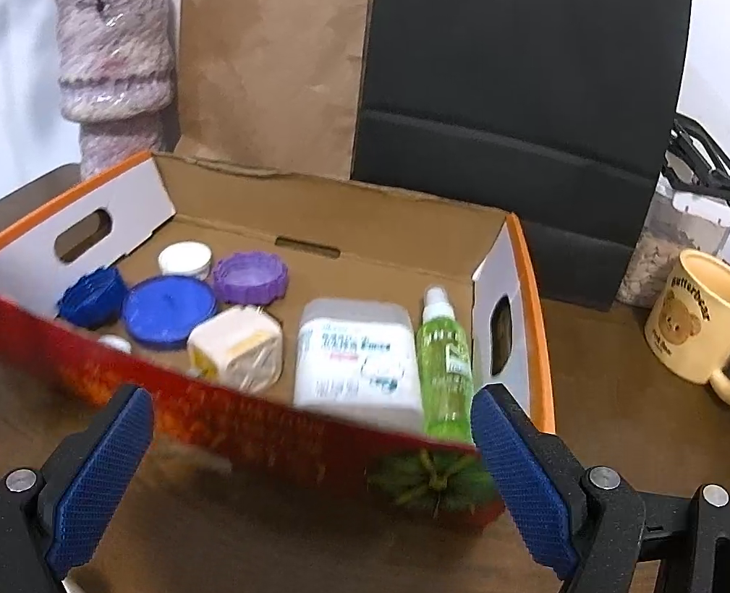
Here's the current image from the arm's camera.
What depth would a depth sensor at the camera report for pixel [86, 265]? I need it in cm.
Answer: 28.5 centimetres
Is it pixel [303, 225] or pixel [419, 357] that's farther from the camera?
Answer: Pixel [303, 225]
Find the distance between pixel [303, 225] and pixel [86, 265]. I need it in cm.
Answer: 18.2 centimetres
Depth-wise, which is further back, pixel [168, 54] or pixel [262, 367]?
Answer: Pixel [168, 54]
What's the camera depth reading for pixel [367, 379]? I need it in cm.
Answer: 20.9 centimetres
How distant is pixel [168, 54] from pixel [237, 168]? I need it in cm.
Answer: 16.9 centimetres
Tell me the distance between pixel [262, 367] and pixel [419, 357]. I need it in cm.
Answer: 8.8 centimetres
